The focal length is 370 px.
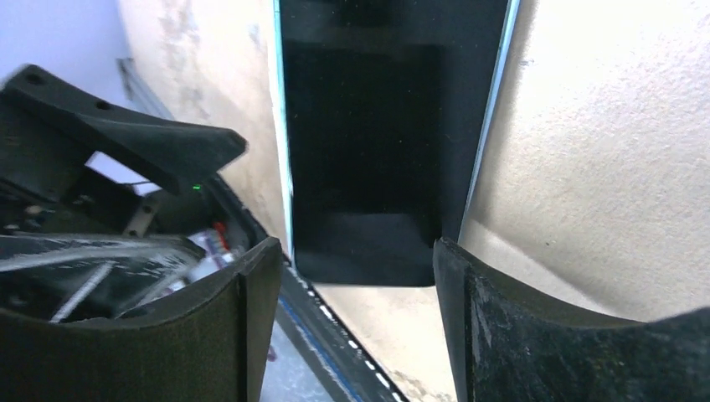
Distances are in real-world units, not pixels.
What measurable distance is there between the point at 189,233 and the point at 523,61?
37.4cm

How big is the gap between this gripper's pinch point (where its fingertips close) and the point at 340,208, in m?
0.02

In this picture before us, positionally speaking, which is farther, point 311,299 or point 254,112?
point 311,299

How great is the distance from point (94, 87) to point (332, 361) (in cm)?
52.8

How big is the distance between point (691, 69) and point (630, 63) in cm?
1.3

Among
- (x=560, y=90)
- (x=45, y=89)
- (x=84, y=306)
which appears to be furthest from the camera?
(x=45, y=89)

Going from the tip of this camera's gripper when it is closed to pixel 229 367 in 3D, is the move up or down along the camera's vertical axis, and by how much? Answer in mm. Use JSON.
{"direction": "down", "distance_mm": 24}

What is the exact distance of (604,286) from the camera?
5.00 inches

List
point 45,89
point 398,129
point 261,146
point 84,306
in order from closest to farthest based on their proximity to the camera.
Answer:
point 398,129
point 84,306
point 45,89
point 261,146

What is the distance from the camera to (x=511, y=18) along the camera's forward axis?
116 mm

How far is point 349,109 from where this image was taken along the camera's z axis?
0.13 m

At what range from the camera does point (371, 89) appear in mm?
130

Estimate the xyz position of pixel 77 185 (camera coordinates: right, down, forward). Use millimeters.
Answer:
(-161, -12, 204)

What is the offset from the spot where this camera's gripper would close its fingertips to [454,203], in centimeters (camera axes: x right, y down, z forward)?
(4.0, -1.6, 0.0)

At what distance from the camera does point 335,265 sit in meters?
0.17

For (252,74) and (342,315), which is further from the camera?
(342,315)

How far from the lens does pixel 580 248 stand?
0.13m

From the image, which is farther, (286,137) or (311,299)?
(311,299)

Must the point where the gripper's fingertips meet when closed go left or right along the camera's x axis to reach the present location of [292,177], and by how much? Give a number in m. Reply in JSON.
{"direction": "left", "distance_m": 0.026}

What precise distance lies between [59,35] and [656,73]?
62.4 cm

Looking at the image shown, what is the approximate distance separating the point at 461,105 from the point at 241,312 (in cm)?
10.0

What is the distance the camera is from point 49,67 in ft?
1.57

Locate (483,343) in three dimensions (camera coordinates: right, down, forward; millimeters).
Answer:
(30, 34, 90)

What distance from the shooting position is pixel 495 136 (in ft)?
0.45

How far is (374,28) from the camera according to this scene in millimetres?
119

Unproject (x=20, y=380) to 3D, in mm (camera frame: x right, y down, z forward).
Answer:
(-36, 18, 38)

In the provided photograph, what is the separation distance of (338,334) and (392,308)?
0.09 meters
